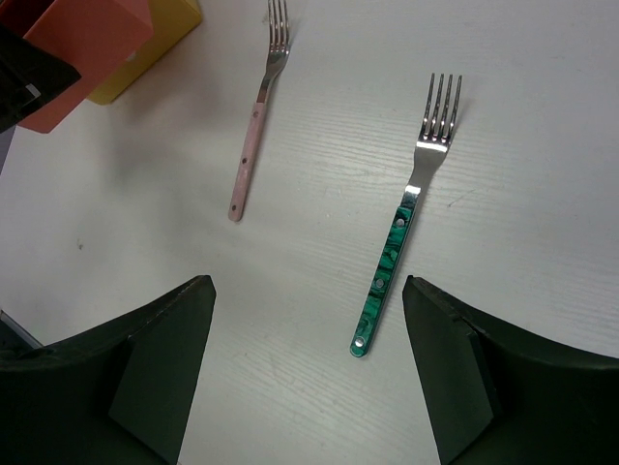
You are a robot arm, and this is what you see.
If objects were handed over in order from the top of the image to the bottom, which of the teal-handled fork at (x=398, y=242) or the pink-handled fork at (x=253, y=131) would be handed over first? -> The pink-handled fork.
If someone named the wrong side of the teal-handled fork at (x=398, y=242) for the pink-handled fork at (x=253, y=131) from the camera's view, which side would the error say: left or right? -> Right.
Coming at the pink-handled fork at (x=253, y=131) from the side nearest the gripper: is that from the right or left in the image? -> Right.
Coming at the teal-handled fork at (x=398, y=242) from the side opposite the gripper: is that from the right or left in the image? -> Right.
